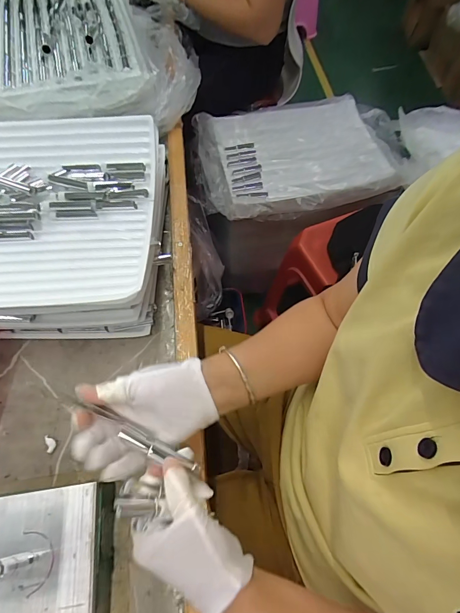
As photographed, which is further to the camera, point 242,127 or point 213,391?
point 242,127

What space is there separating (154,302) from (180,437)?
0.23m

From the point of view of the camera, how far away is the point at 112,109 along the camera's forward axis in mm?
613

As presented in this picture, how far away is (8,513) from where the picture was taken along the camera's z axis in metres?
0.34

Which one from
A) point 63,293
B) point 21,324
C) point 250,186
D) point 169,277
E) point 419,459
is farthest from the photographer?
point 250,186

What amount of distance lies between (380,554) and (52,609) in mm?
289

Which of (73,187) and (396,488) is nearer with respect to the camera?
(396,488)

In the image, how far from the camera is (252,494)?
0.49m

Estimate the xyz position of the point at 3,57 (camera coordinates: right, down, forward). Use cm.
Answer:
(-41.5, -45.6, 63.2)

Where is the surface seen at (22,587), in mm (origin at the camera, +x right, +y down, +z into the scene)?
(-190, 257, 314)

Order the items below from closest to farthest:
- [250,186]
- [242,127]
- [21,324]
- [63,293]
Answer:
[63,293] → [21,324] → [250,186] → [242,127]

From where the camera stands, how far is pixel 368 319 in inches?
10.93

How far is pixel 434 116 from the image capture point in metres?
0.86

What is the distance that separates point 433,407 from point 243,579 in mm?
192

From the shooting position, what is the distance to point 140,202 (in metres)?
0.49

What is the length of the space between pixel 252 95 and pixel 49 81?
68.7 cm

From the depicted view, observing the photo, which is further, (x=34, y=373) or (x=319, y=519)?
(x=34, y=373)

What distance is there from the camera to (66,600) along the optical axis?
31.0cm

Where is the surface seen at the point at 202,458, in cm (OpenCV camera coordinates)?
(-3.1, 17.2, 38.9)

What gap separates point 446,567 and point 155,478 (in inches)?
8.64

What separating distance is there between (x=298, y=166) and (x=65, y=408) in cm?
78.7

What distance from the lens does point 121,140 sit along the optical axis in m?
0.53

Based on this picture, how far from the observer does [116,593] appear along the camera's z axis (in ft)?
1.16
